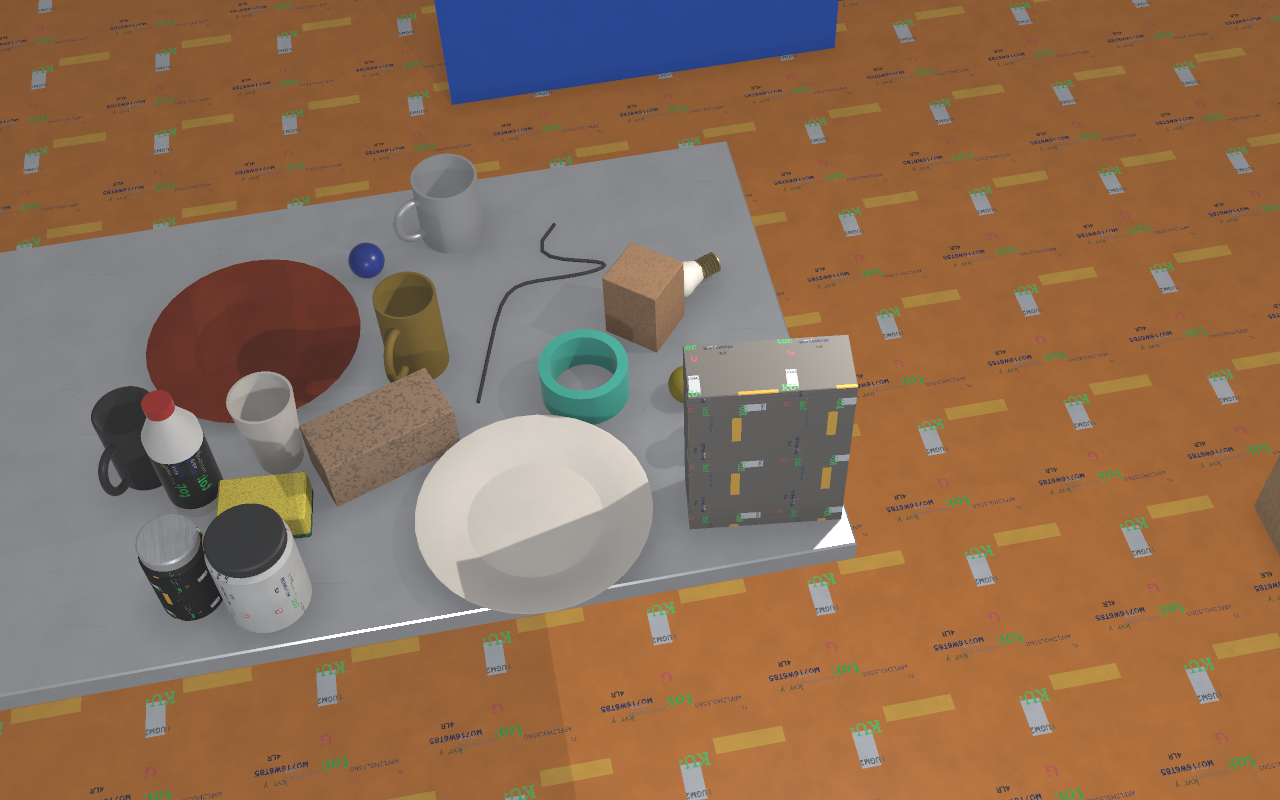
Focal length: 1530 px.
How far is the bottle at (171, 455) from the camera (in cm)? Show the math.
Real span ~ 5.7 cm
Endpoints: (153, 464), (206, 440)
Apparent span = sqrt((206 - 153)**2 + (464 - 440)**2) = 58 px
Depth = focal length * real span / apparent span = 1530 * 5.7 / 58 = 150.4 cm
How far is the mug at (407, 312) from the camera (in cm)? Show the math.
Real span ~ 11.0 cm
Endpoints: (400, 272), (418, 369)
Apparent span = sqrt((418 - 400)**2 + (369 - 272)**2) = 99 px
Depth = focal length * real span / apparent span = 1530 * 11.0 / 99 = 170.0 cm
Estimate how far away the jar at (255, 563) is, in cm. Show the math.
Real span ~ 13.5 cm
Endpoints: (229, 508), (286, 626)
Apparent span = sqrt((286 - 229)**2 + (626 - 508)**2) = 131 px
Depth = focal length * real span / apparent span = 1530 * 13.5 / 131 = 157.7 cm
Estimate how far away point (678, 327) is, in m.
1.779
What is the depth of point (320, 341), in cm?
177.7
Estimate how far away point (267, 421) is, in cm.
158.0
